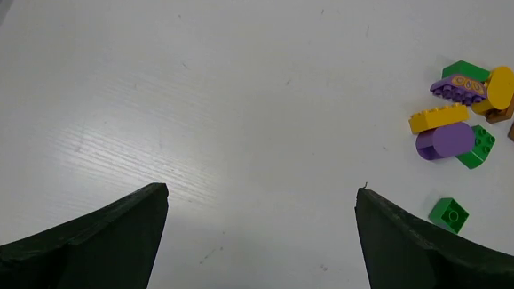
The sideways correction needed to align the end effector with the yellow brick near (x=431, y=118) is 7.6 inches to the right.
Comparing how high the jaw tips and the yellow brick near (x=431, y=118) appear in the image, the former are lower.
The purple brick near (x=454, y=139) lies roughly 13.8 inches from the fingertips.
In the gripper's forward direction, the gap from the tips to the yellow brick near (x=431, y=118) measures 8.5 inches.
